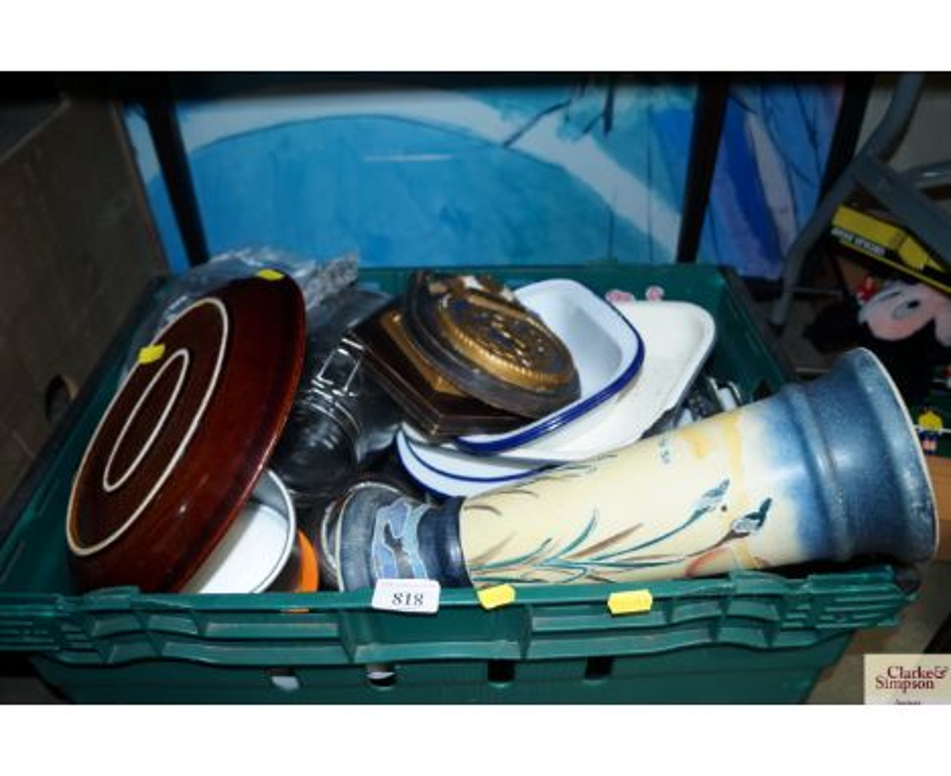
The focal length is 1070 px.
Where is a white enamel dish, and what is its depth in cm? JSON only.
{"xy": [632, 403], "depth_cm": 84.6}
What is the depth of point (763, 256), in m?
1.151
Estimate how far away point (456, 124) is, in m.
1.030
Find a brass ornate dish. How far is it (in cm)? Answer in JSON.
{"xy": [490, 344], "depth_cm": 78.5}
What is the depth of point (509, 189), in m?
1.074
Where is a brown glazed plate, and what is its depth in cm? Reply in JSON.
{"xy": [187, 439], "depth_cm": 68.7}
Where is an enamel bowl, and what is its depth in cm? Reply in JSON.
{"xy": [590, 356], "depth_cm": 88.3}
